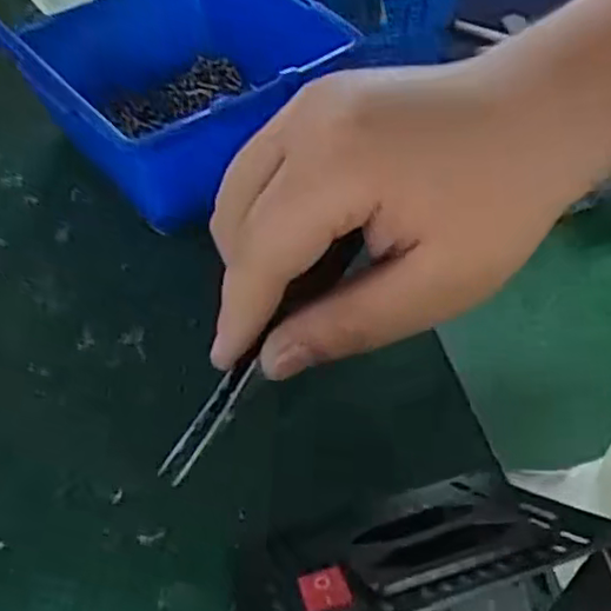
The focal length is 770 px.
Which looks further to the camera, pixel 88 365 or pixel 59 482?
pixel 88 365

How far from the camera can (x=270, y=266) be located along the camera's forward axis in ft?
0.708

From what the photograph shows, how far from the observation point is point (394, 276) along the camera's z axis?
0.220 m

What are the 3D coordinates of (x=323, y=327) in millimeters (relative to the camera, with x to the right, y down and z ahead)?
(5, 6, 223)

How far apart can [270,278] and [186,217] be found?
11.3cm

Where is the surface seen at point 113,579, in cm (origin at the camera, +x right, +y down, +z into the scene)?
(-5.9, 8.5, 24.2)

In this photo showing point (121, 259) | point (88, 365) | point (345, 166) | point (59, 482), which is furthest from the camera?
point (121, 259)

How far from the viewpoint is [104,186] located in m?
0.340

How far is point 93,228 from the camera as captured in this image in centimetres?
33.3

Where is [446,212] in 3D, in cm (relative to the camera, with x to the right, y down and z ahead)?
(4.1, -2.7, 21.9)

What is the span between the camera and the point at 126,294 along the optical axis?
315 mm

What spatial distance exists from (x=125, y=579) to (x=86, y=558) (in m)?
0.015

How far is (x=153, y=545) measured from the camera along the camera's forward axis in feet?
0.813

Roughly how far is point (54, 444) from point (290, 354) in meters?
0.101

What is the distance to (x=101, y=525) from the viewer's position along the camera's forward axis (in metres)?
0.253

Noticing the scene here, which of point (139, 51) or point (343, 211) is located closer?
point (343, 211)

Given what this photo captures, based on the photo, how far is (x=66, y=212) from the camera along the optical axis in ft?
1.103

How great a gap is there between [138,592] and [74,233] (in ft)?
0.519

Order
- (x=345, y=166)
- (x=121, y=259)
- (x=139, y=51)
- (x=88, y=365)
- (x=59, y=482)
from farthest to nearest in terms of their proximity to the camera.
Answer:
(x=139, y=51), (x=121, y=259), (x=88, y=365), (x=59, y=482), (x=345, y=166)

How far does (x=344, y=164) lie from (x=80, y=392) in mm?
142

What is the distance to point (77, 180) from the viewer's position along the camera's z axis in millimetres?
340

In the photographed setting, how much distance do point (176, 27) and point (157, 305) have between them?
0.171 metres

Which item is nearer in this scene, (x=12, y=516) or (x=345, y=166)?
(x=345, y=166)
